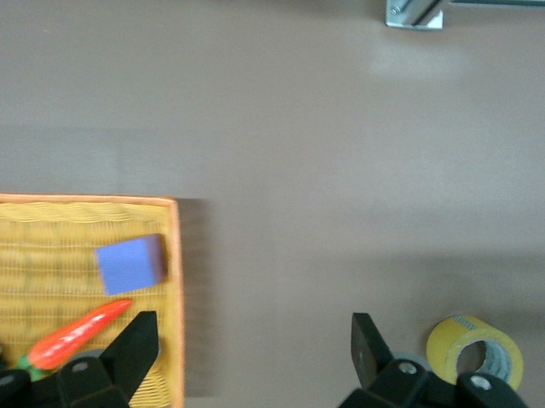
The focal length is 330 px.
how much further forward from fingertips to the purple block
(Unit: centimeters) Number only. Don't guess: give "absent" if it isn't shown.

23.4

